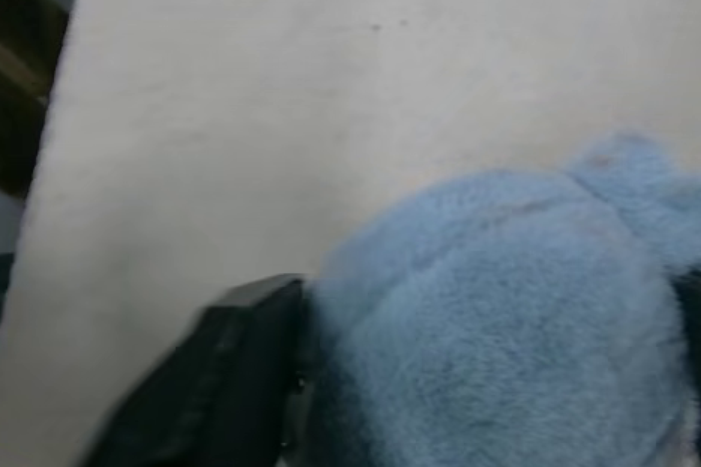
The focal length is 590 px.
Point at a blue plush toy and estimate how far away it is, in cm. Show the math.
Position in the image: (506, 347)
Endpoints: (313, 291), (696, 403)
Size in the image = √((696 - 313)² + (403 - 291)²) = 399 px
Actual size ≈ 6.0 cm
Distance from the camera = focal length · actual size / size in the image = 590 · 6.0 / 399 = 8.9 cm
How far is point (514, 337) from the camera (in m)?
0.08
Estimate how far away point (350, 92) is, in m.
0.14
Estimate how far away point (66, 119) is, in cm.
14.4
